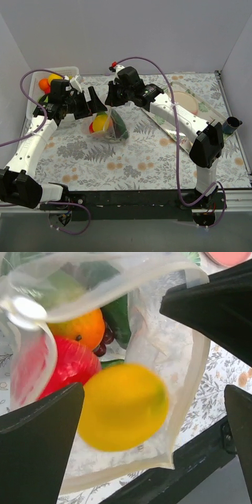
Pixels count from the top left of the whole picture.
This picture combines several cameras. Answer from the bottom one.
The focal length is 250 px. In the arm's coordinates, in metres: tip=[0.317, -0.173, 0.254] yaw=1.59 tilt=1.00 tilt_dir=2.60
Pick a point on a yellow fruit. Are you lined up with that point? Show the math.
Yellow fruit: at (122, 407)
Where the gripper would land if it went straight down: (118, 379)
Error right in the image ≈ 0.001 m
Error up in the image ≈ -0.019 m
Image right, in the arm's axes = (cos(yaw), sin(yaw)) = (cos(1.59), sin(1.59)) = (-0.019, 1.000)
Image up, in the arm's axes = (-sin(yaw), cos(yaw)) = (-1.000, -0.019)
Move = error right · image right + error up · image up = 0.001 · (-0.019, 1.000) + (-0.019) · (-1.000, -0.019) = (0.019, 0.001) m
Goal = tip + move = (0.317, -0.173) + (0.019, 0.001) = (0.336, -0.172) m
Length of the move = √(0.019² + 0.001²) = 0.019 m
Lined up (within 0.02 m)? 0.019 < 0.02, so yes
